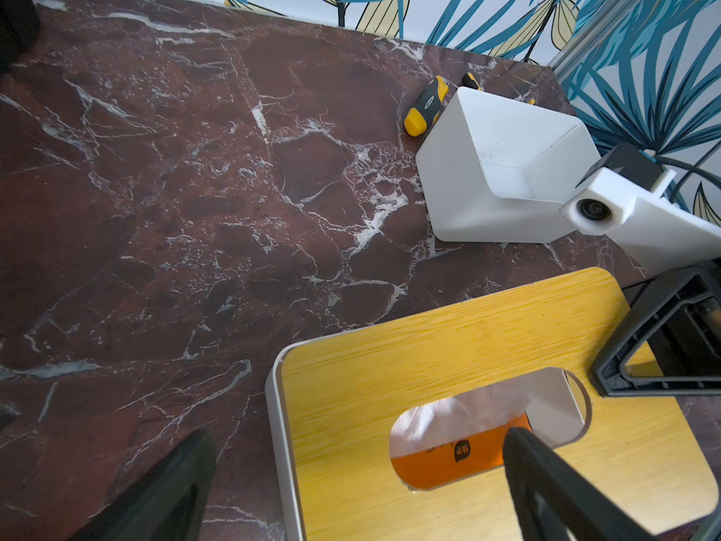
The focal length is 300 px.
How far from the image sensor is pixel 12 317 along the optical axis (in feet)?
0.654

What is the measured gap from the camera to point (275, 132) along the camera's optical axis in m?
0.330

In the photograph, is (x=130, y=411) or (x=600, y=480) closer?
(x=600, y=480)

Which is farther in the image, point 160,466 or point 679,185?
point 679,185

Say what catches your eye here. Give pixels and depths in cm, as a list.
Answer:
- empty white container (503, 163): 45.1 cm

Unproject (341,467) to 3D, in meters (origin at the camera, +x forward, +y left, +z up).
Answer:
(0.152, 0.010, -0.092)

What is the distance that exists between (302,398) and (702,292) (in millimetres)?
221

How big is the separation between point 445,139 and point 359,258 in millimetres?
157

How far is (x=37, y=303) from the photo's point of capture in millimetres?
207

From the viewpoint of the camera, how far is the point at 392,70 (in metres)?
0.445

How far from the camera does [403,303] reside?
314 millimetres

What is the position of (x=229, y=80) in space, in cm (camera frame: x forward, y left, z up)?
(33.1, 14.4, 19.5)

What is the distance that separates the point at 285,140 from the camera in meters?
0.331

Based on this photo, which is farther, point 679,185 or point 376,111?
point 679,185

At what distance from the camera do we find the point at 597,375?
0.539 ft

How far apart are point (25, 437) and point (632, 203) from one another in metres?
0.393

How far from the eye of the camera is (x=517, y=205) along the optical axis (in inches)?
11.76

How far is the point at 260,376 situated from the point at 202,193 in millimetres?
163
